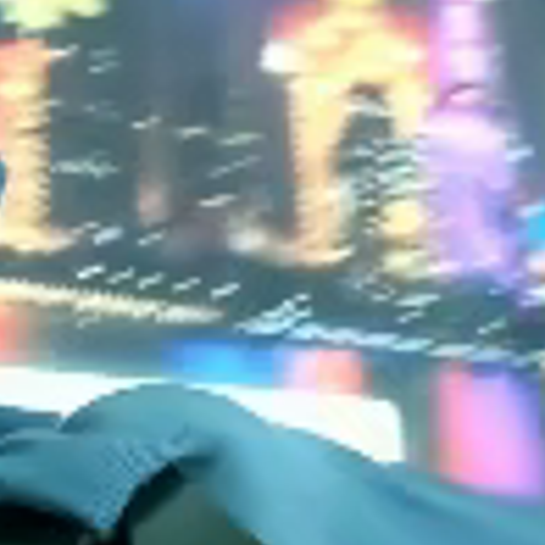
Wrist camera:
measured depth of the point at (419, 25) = 73.7 cm
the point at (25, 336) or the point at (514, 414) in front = The point at (25, 336)
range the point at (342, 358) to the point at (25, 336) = 15.9 cm
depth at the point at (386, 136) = 70.7 cm
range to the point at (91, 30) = 64.9 cm
